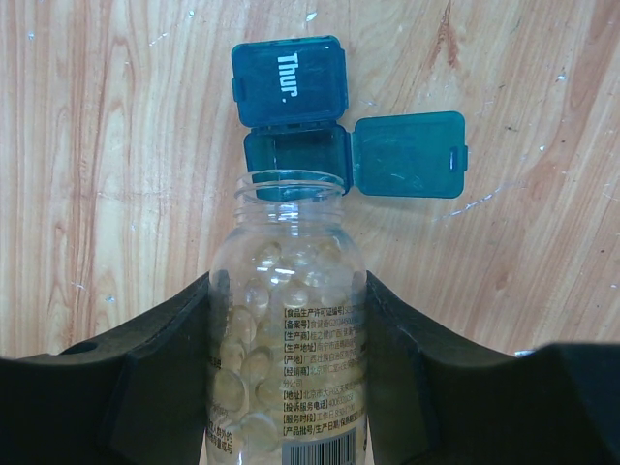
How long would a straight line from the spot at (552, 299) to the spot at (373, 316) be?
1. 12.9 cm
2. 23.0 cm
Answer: 1. 12.9 cm
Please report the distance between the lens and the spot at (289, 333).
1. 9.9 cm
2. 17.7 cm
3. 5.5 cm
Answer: 1. 9.9 cm
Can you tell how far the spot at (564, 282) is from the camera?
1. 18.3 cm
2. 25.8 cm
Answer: 1. 18.3 cm
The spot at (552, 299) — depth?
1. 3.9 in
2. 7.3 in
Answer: 2. 7.3 in
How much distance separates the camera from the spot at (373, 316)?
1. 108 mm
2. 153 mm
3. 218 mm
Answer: 1. 108 mm
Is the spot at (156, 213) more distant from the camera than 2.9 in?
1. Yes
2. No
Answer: 1. Yes
